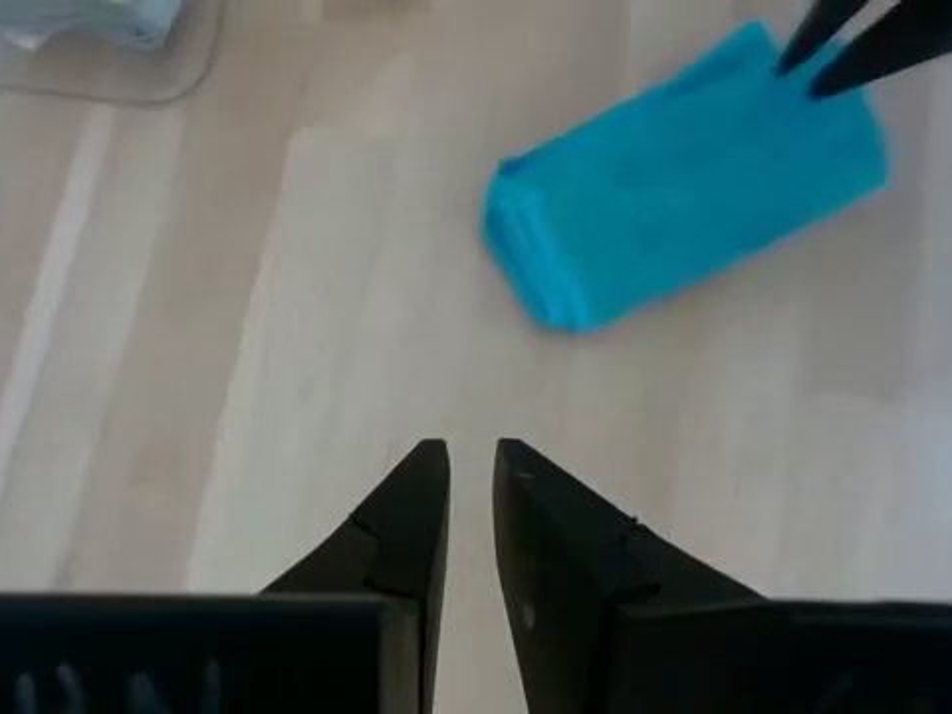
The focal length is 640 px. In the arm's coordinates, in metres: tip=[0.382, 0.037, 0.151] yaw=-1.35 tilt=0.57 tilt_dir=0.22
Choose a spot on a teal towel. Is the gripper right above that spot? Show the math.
Teal towel: at (722, 159)
Spot straight below the gripper: (439, 494)
Offset right in the image ≈ 0.119 m
Offset up in the image ≈ 0.136 m
Image right, in the arm's axes = (cos(yaw), sin(yaw)) = (cos(-1.35), sin(-1.35)) = (0.219, -0.976)
Image up, in the arm's axes = (-sin(yaw), cos(yaw)) = (0.976, 0.219)
Move = offset right × image right + offset up × image up = 0.119 × (0.219, -0.976) + 0.136 × (0.976, 0.219) = (0.159, -0.086) m
New position = tip + move = (0.382, 0.037) + (0.159, -0.086) = (0.541, -0.049) m
Length of the move = √(0.159² + (-0.086)²) = 0.181 m
Lined up (within 0.02 m)? 0.181 ≥ 0.02, so no
